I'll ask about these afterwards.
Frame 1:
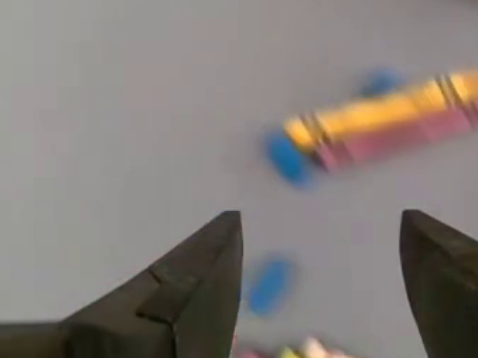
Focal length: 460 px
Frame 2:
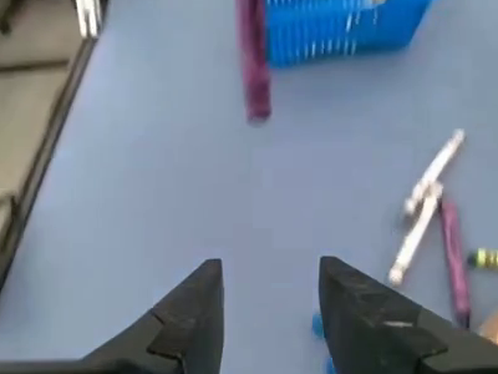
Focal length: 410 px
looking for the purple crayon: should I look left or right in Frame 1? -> right
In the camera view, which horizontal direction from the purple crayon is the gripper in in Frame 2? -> left
